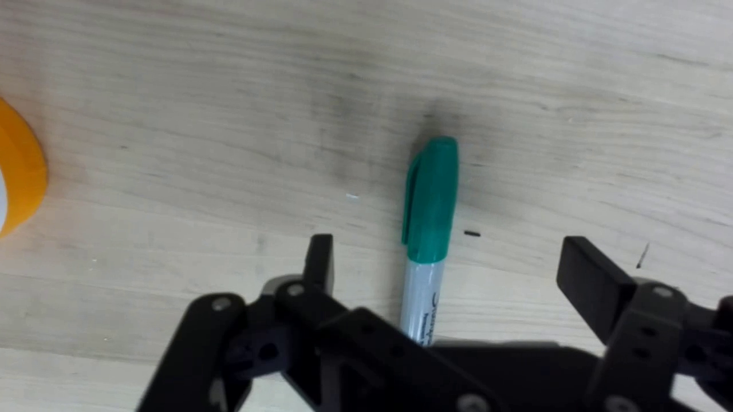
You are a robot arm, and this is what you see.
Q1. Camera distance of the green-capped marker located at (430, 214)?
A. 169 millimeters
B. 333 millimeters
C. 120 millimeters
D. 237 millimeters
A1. A.

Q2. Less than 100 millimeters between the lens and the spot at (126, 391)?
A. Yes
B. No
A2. B.

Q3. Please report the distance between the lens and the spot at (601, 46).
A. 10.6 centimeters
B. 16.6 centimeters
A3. B.

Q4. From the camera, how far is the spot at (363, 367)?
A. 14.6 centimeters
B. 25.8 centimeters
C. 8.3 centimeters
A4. C.

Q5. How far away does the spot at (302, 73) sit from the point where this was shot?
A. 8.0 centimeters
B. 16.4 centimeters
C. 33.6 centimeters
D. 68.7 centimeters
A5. B.

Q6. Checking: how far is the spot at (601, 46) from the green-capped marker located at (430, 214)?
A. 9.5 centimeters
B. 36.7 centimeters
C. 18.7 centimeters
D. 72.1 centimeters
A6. A.

